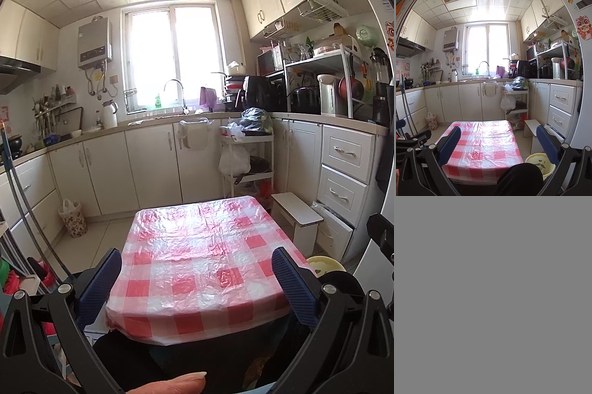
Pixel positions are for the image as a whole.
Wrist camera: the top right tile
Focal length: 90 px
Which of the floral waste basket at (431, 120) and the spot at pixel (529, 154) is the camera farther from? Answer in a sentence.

Of the floral waste basket at (431, 120) and the spot at pixel (529, 154), the one with the larger depth is the floral waste basket at (431, 120).

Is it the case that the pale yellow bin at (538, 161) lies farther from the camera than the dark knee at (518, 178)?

Yes.

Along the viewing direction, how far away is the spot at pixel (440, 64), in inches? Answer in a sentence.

The spot at pixel (440, 64) lies at roughly 71.1 in from the camera.

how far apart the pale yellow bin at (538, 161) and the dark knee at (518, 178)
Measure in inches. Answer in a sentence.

The dark knee at (518, 178) lies at a distance from the pale yellow bin at (538, 161) of about 20.2 in.

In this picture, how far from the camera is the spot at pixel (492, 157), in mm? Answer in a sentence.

The estimated depth of the spot at pixel (492, 157) from the camera is 373 mm.

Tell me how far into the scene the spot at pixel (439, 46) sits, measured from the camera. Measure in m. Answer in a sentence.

From the viewpoint of this photo, the spot at pixel (439, 46) is 1.722 m away.

